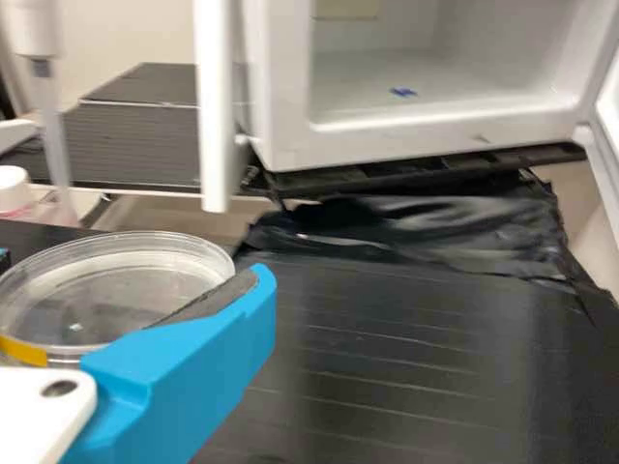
1. How far is point (526, 152) from where the picture was taken in mm?
424mm
2. how far away is point (453, 198) from the camera in this shot
Use mm.
423mm
3. how far apart point (281, 291) and point (526, 152)
Use mm.
273mm
4. What's the range from the camera to point (331, 116) in mm?
385mm
